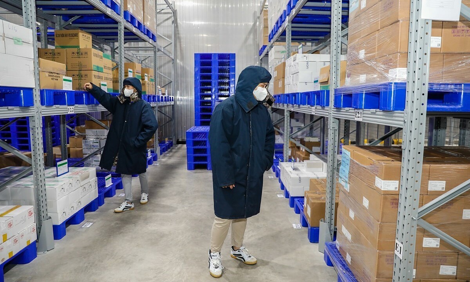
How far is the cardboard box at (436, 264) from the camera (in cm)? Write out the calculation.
Edge pixels: (415, 265), (457, 265)
Real size ≈ 29.5 cm
Apparent size = 457 − 415 = 42 px
Focal length ≈ 320 px
Distance from the camera = focal length × real size ÷ apparent size = 320 × 29.5 ÷ 42 = 224.8 cm
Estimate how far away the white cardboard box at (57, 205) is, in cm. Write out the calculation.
Edge pixels: (47, 208), (68, 202)
Real size ≈ 26.6 cm
Apparent size = √((68 − 47)² + (208 − 202)²) = 22 px
Distance from the camera = focal length × real size ÷ apparent size = 320 × 26.6 ÷ 22 = 386.9 cm
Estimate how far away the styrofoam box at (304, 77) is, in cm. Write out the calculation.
Edge pixels: (292, 77), (313, 76)
Real size ≈ 35.6 cm
Apparent size = √((313 − 292)² + (77 − 76)²) = 21 px
Distance from the camera = focal length × real size ÷ apparent size = 320 × 35.6 ÷ 21 = 542.5 cm
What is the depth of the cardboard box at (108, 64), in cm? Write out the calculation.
Edge pixels: (107, 54), (108, 73)
Real size ≈ 33.4 cm
Apparent size = √((108 − 107)² + (73 − 54)²) = 19 px
Distance from the camera = focal length × real size ÷ apparent size = 320 × 33.4 ÷ 19 = 562.5 cm
